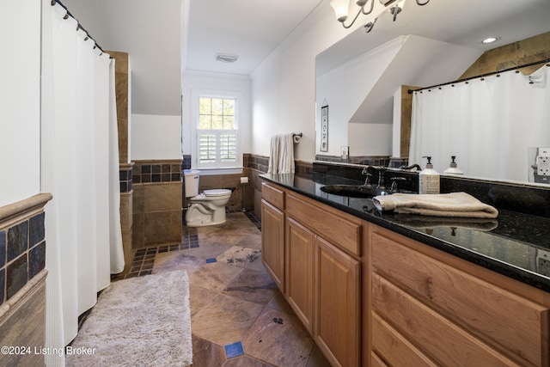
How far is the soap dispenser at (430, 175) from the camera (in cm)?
127.9
